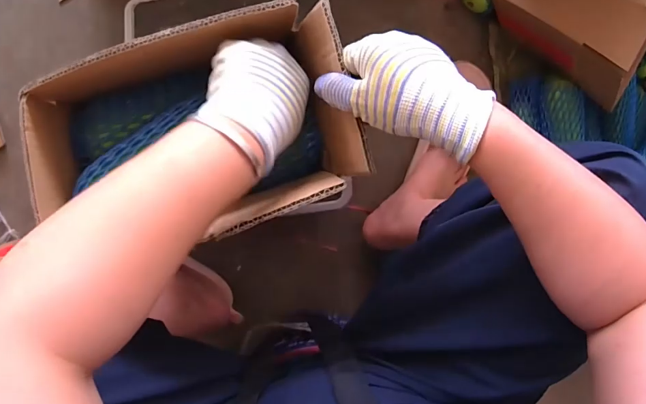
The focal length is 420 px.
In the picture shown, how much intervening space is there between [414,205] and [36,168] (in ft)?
1.474

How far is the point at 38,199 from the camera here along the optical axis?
0.909 ft

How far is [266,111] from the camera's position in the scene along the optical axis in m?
0.278

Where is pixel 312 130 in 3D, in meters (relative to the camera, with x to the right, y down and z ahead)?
(-0.010, -0.067, 0.389)

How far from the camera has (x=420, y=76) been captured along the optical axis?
0.849 ft

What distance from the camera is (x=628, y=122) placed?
23.77 inches

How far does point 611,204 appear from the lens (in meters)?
0.219

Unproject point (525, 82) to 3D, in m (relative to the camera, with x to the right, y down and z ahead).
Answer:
(0.356, -0.191, 0.643)

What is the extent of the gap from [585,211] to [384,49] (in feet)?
0.569

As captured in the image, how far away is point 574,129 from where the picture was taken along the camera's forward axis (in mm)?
582

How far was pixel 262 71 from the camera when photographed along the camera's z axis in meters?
0.289

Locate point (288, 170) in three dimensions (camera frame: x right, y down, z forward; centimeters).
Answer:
(-3.2, -3.0, 39.2)

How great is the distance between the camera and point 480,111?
246 millimetres

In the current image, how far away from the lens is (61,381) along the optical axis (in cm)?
14.6
